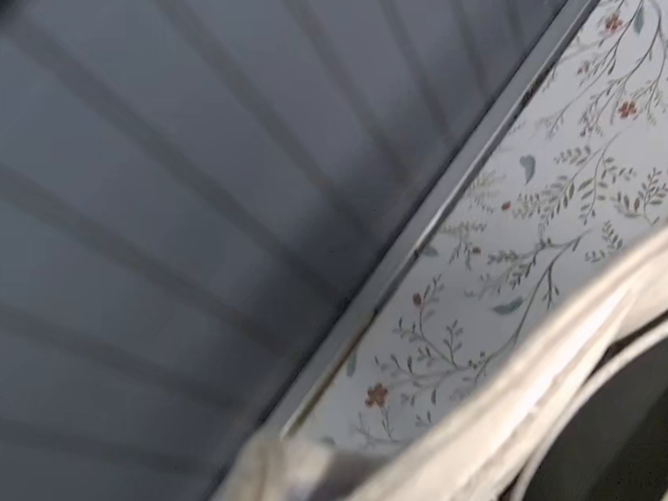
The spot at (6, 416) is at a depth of 0.334 meters.
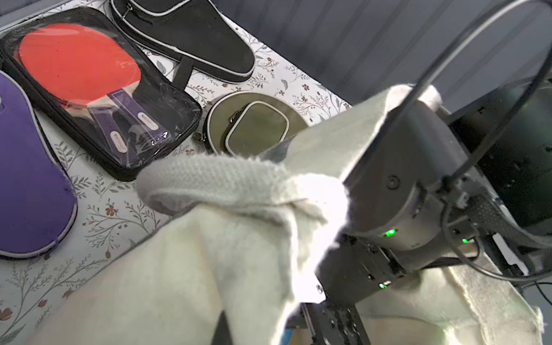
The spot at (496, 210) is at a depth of 0.188 meters.
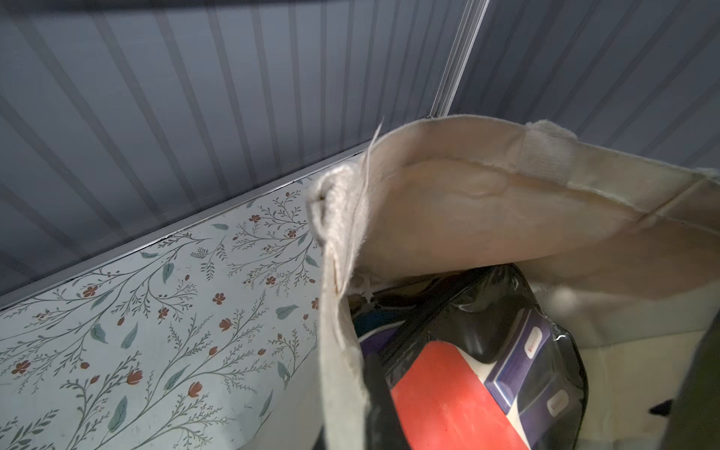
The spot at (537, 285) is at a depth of 0.259 meters.
